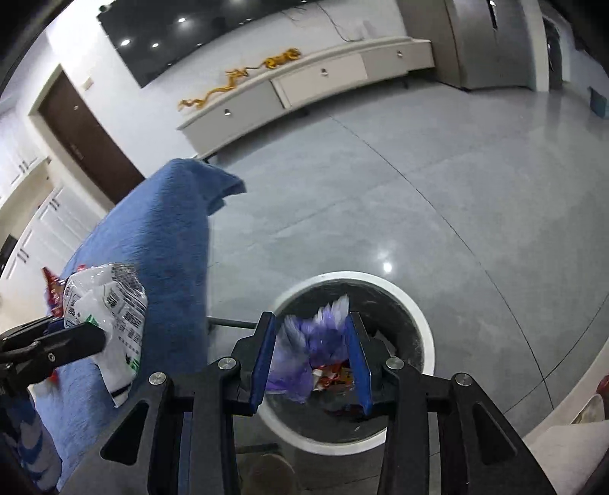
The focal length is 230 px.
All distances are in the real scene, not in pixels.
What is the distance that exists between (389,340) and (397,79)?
1851mm

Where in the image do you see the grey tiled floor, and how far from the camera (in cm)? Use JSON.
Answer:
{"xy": [418, 182], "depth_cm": 71.9}

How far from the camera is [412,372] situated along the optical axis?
71 millimetres

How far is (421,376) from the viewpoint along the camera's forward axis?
0.070 m

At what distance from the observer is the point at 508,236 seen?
1.616 ft

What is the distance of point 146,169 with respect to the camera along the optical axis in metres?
1.493

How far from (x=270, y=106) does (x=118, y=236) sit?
1.317m

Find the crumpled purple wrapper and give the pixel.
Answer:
[304,354]

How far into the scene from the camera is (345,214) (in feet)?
2.469

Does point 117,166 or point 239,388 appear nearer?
point 239,388

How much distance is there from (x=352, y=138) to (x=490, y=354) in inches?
41.26

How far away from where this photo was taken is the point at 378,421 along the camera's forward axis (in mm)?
254

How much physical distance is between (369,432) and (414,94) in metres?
1.706

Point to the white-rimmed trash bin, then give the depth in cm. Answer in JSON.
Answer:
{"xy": [426, 335], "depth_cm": 23.8}

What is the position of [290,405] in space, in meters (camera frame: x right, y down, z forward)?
(-0.028, 0.221, 0.305)

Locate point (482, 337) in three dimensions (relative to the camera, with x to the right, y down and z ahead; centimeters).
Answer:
(38.9, 17.5, 40.4)

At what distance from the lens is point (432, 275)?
53.4cm

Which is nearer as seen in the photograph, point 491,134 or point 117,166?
point 491,134

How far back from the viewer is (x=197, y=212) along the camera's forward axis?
30.2 centimetres

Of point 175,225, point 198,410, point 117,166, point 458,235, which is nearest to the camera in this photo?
point 198,410

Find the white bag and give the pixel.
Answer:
(110,316)
